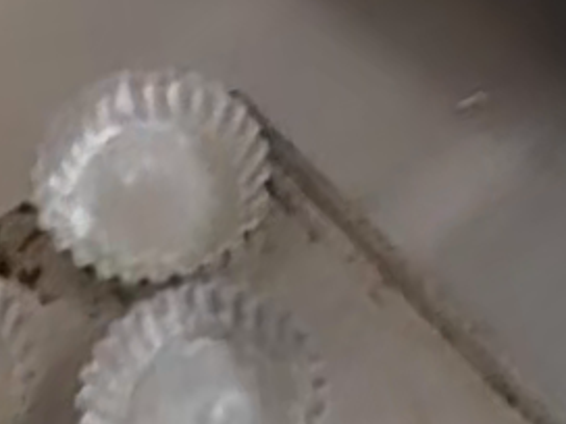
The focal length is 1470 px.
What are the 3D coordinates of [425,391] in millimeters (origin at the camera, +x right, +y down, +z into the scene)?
(60, 76, 619)

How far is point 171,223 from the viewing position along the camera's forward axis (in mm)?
680

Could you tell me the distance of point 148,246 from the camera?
673 millimetres

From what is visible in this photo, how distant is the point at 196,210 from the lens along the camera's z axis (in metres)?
0.684

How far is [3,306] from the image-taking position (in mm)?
644

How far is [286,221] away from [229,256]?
3.3 cm

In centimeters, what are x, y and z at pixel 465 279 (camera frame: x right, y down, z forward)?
(8.8, 3.3, 70.4)

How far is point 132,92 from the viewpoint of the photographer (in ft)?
2.280

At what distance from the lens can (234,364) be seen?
639 millimetres

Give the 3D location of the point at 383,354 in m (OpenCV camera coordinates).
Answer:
(0.043, 0.061, 0.625)

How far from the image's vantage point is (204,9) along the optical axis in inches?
32.25

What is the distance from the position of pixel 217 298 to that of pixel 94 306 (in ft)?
0.197

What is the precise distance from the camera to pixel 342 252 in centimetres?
65.6

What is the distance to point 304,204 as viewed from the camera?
0.677m
